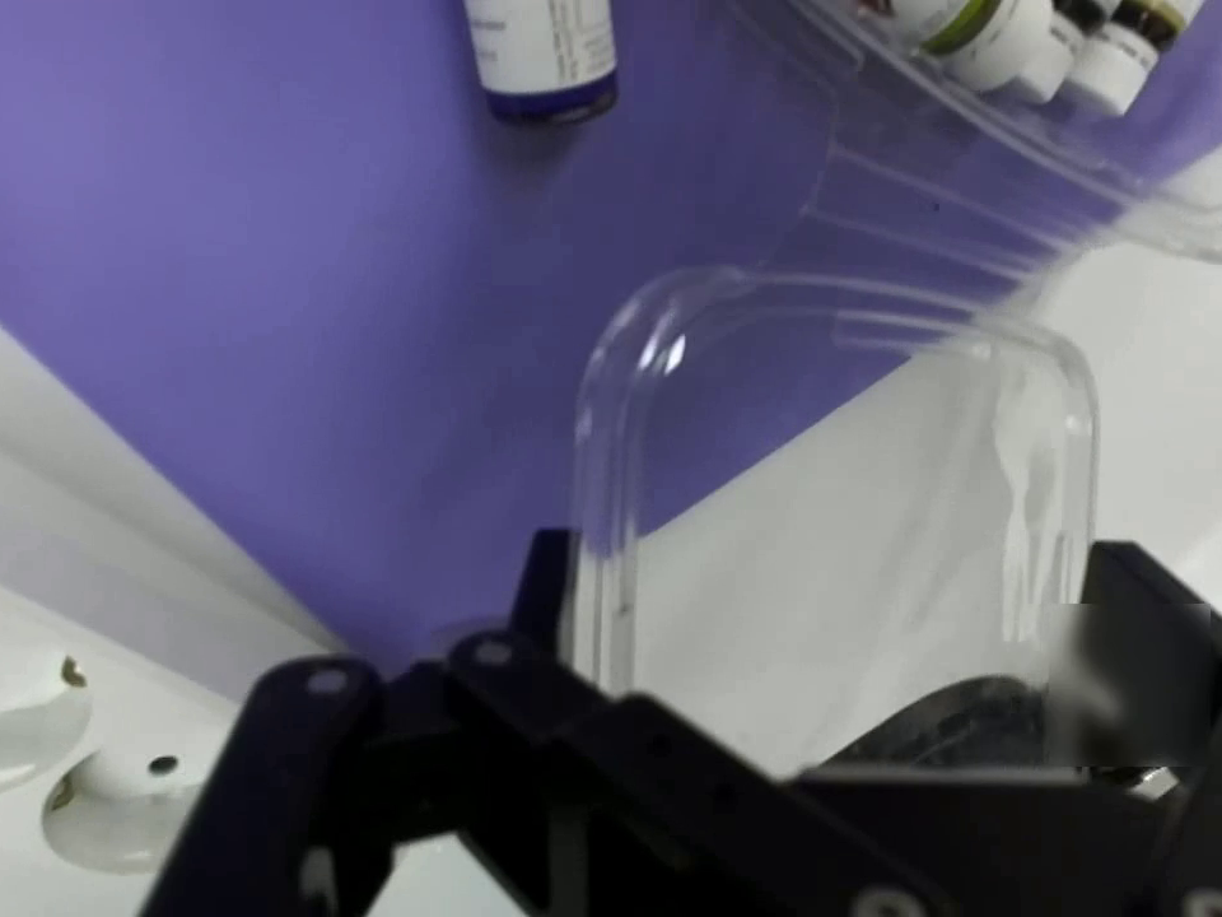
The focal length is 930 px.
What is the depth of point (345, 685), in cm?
10.6
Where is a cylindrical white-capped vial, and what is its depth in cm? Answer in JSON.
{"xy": [544, 40], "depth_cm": 15.0}
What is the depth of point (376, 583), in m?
0.223
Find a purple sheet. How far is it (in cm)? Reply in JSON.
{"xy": [312, 265], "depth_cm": 17.7}
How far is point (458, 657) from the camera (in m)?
0.114
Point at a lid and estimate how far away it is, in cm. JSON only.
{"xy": [838, 424], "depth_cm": 26.6}
